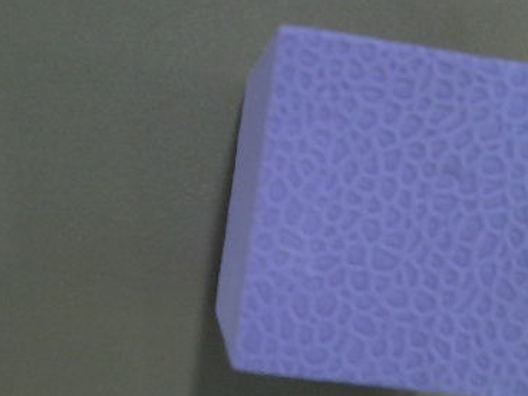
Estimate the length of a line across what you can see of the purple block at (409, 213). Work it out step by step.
True span ~ 5.9 cm
Edges: (383, 385), (435, 49)
Span in the image = sqrt((435 - 383)**2 + (385 - 49)**2) = 340 px
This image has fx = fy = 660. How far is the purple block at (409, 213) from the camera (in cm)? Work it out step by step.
Distance = focal length * true span / span in the image = 660 * 5.9 / 340 = 11.5 cm
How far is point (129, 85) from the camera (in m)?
0.168
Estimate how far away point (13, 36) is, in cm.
16.4
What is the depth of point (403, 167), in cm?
11.5
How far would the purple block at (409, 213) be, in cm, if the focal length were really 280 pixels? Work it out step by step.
Distance = focal length * true span / span in the image = 280 * 5.9 / 340 = 4.9 cm
